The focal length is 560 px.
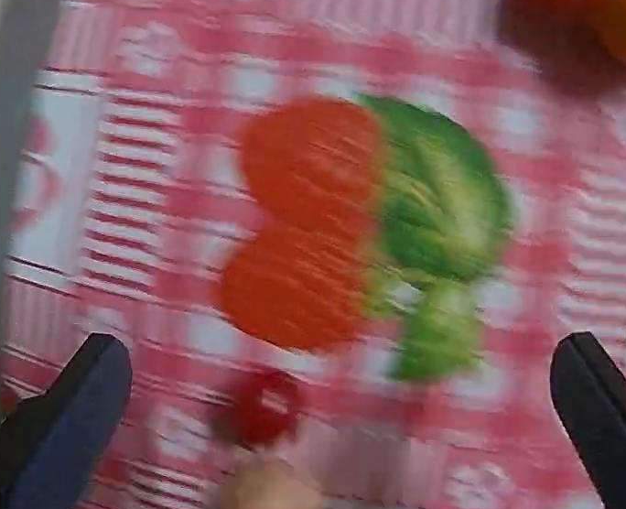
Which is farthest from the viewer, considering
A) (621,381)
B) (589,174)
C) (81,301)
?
(81,301)

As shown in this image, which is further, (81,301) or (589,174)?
(81,301)

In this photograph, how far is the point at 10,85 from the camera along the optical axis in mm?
161

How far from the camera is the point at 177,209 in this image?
0.17 m

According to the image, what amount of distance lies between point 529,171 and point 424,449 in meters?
0.09

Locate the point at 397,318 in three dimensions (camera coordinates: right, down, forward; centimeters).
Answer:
(2.5, 1.9, 16.7)

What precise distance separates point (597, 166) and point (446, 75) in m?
0.06

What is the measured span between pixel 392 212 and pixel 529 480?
0.10 m

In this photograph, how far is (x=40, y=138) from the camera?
0.591ft

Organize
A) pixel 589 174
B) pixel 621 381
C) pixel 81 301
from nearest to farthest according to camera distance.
pixel 621 381, pixel 589 174, pixel 81 301

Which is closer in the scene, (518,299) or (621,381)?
(621,381)

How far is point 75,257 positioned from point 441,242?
12.0 cm

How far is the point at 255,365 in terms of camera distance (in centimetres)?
17.4

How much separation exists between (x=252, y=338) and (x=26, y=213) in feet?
0.30

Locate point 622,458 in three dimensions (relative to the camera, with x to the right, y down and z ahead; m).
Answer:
(0.050, 0.035, 0.078)

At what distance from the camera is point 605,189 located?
6.16 inches

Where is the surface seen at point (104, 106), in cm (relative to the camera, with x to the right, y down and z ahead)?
(-7.1, -4.8, 17.6)

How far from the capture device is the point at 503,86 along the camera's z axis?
0.522ft

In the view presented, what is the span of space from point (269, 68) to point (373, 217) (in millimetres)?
57

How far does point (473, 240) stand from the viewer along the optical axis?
0.534 feet

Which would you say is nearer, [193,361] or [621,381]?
[621,381]

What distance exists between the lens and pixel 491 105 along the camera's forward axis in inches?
6.30

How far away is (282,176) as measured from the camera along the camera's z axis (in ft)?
0.56
